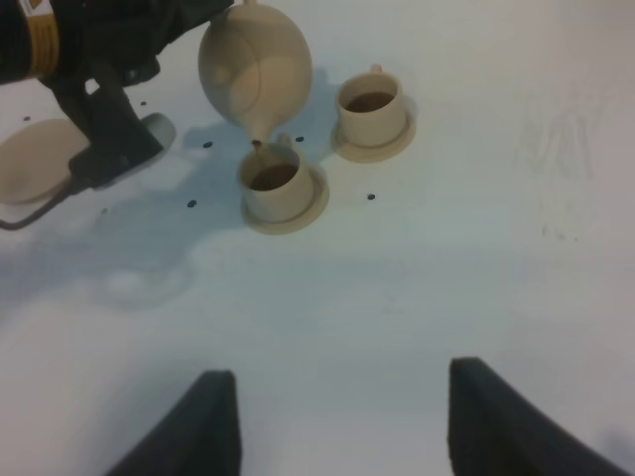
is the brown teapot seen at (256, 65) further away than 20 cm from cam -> yes
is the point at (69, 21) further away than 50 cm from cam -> no
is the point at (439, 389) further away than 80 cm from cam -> no
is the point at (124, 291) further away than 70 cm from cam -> no
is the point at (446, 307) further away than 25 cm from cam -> yes
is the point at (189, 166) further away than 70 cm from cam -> no
